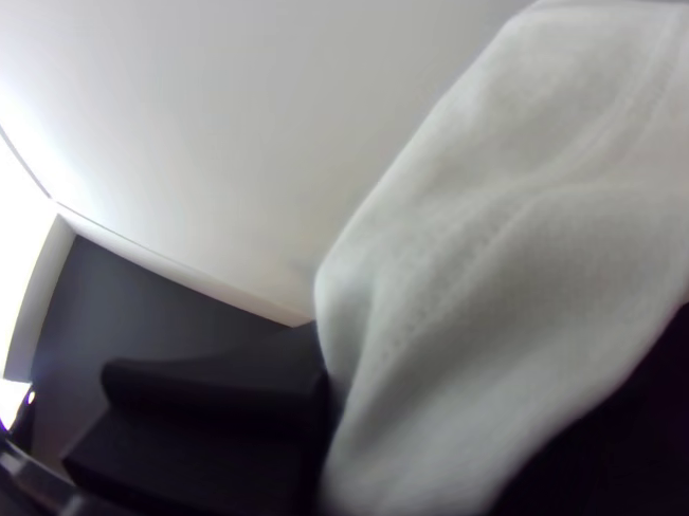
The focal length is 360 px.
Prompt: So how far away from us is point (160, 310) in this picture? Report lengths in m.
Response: roughly 1.74m

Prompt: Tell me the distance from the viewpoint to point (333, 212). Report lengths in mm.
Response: roughly 556mm

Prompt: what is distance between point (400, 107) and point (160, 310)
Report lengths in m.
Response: roughly 1.81m

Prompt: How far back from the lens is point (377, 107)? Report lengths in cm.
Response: roughly 32cm

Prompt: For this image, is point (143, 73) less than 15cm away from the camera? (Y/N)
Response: N

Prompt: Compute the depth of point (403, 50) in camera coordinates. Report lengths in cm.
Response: roughly 25cm

